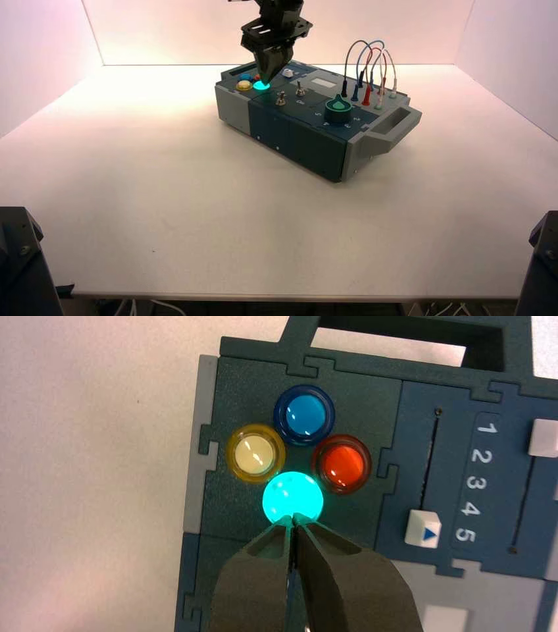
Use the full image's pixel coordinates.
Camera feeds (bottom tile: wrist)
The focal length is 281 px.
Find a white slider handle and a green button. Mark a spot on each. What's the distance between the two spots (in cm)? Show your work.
White slider handle: at (422, 528), depth ≈ 14.4 cm
Green button: at (293, 498), depth ≈ 14.8 cm
Gap across the image ≈ 6.8 cm
Depth gap = 14.8 − 14.4 = 0.4 cm
Total distance = √(gap across the image² + depth gap²) = √(6.8² + 0.4²) = 6.8 cm
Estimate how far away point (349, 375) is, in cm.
14.9
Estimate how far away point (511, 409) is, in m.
0.149
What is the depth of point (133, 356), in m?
0.237
